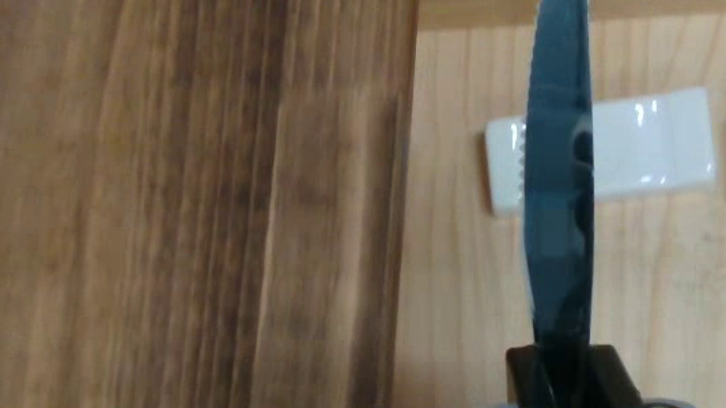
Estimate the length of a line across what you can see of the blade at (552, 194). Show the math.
Physical span ≈ 1.4 cm
Opposite edges: (525, 194), (593, 195)
Span in the image = √((593 − 525)² + (195 − 194)²) = 68 px
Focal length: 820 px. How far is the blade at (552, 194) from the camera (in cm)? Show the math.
Depth = focal length × physical span ÷ span in the image = 820 × 1.4 ÷ 68 = 16.9 cm
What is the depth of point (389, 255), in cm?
30.9
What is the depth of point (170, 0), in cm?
34.1
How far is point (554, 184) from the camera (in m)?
0.170
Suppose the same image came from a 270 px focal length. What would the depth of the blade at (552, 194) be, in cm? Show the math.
Depth = focal length × physical span ÷ span in the image = 270 × 1.4 ÷ 68 = 5.6 cm
